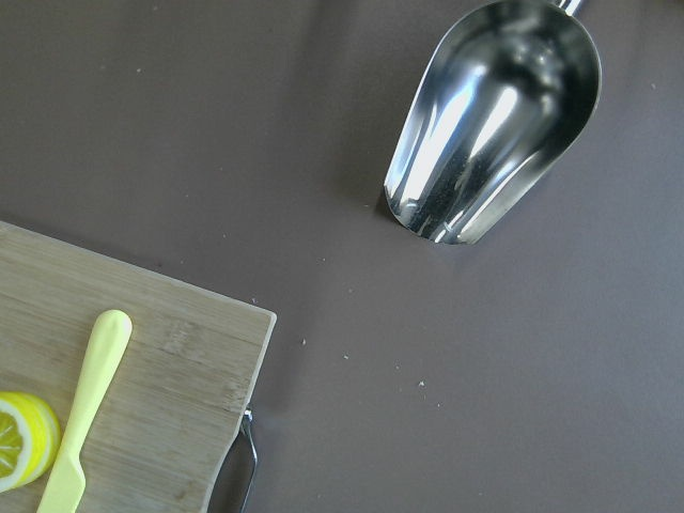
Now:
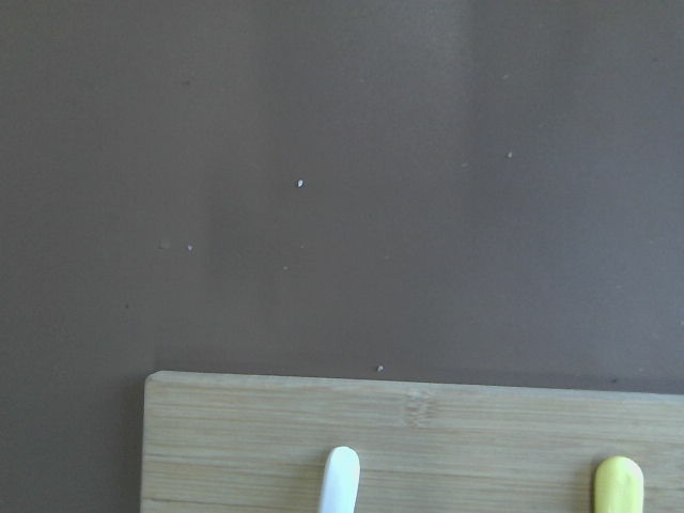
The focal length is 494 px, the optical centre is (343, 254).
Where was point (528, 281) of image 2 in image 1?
[120, 171]
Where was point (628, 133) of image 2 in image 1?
[230, 80]
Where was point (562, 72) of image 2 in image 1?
[197, 18]
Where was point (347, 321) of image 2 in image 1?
out of view
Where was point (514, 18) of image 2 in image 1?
out of view
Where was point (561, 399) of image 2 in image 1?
[97, 259]
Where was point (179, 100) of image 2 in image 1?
out of view
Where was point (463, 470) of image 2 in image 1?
[8, 292]
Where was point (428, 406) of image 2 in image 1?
out of view
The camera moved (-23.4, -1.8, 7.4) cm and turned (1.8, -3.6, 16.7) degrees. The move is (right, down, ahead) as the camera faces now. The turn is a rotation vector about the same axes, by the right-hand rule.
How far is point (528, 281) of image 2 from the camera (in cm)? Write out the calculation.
Match in image 1: (120, 171)
Lens distortion: small
Without the rotation = (120, 171) rotated by (-1.8, 3.6, -16.7) degrees = (145, 250)
Parallax in x = 145 - 528 = -383 px
Pixels from centre = 145 - 343 = -198 px
Depth = (focal length · move right - pixels from centre · move ahead) / parallax = (494 · (-23.4) - (-198) · 7.4) / (-383) = (-11559.6 - (-1465.2)) / (-383) = -10094.4 / (-383) = 26.4 cm
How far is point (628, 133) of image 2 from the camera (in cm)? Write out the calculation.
Match in image 1: (230, 80)
Lens distortion: small
Without the rotation = (230, 80) rotated by (-1.8, 3.6, -16.7) degrees = (221, 134)
Parallax in x = 221 - 628 = -407 px
Pixels from centre = 221 - 343 = -122 px
Depth = (focal length · move right - pixels from centre · move ahead) / parallax = (494 · (-23.4) - (-122) · 7.4) / (-407) = (-11559.6 - (-902.8)) / (-407) = -10656.8 / (-407) = 26.2 cm
